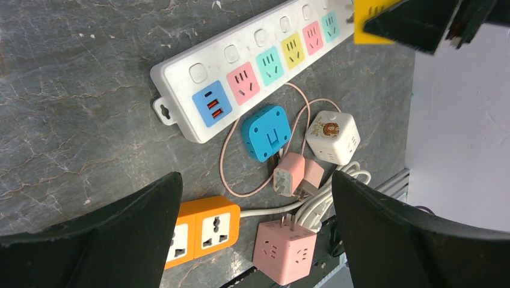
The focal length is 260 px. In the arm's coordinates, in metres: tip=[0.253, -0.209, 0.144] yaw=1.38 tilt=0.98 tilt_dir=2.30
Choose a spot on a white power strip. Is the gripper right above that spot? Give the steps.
White power strip: pixel (213, 81)
Going straight down, the gripper lands at: (162, 147)
Offset right in the picture ~ 0.038 m
Offset up in the picture ~ 0.061 m
Picture right, in the arm's axes = (cos(yaw), sin(yaw)) = (cos(1.38), sin(1.38)) = (0.190, 0.982)
Picture up, in the arm's axes = (-sin(yaw), cos(yaw)) = (-0.982, 0.190)
Move = offset right * picture right + offset up * picture up = 0.038 * (0.190, 0.982) + 0.061 * (-0.982, 0.190) = (-0.053, 0.049) m
Target = tip + move = (0.253, -0.209) + (-0.053, 0.049) = (0.200, -0.160) m
Length of the move = sqrt((-0.053)**2 + 0.049**2) = 0.072 m
Lined up (within 0.02 m)? 0.072 >= 0.02, so no
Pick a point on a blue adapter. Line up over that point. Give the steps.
Blue adapter: pixel (266, 127)
Going straight down, the gripper lands at: (162, 147)
Offset right in the picture ~ 0.122 m
Offset up in the picture ~ 0.012 m
Picture right, in the arm's axes = (cos(yaw), sin(yaw)) = (cos(1.38), sin(1.38)) = (0.190, 0.982)
Picture up, in the arm's axes = (-sin(yaw), cos(yaw)) = (-0.982, 0.190)
Move = offset right * picture right + offset up * picture up = 0.122 * (0.190, 0.982) + 0.012 * (-0.982, 0.190) = (0.011, 0.122) m
Target = tip + move = (0.253, -0.209) + (0.011, 0.122) = (0.264, -0.087) m
Length of the move = sqrt(0.011**2 + 0.122**2) = 0.122 m
Already lined up (within 0.02 m)? 0.122 >= 0.02, so no
